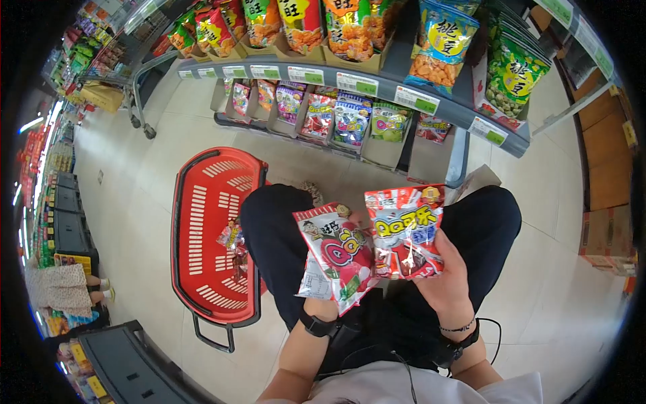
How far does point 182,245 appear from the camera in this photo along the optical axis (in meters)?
0.506

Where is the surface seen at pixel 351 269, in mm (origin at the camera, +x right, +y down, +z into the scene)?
(27, 85, 252)

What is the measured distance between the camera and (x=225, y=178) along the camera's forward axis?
0.659 m

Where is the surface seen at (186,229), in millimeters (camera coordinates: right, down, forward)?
(-444, 85, 525)

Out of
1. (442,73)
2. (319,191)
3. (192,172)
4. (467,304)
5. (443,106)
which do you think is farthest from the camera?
(319,191)

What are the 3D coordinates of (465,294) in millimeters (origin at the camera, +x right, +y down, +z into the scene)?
(182, 125, 216)

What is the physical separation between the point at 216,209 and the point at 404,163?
2.094 feet

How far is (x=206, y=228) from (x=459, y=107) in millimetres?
773

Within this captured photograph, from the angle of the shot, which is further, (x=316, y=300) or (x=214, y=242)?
(x=214, y=242)

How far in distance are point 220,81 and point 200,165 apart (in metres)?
0.396

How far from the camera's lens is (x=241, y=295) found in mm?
589

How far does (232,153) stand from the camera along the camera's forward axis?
1.619 ft

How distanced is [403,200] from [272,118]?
0.558 metres

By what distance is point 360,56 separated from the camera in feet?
0.918

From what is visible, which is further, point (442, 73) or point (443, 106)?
point (443, 106)

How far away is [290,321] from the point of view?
0.365 meters

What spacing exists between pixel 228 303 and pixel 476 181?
0.904 meters

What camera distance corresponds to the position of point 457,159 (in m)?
0.553

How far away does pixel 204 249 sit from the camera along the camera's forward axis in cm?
59.5

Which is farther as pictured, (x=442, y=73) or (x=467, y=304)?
(x=442, y=73)

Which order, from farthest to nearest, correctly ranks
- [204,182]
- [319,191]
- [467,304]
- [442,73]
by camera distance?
1. [319,191]
2. [204,182]
3. [442,73]
4. [467,304]

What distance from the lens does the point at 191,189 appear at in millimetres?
541

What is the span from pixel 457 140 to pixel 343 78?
43.8cm
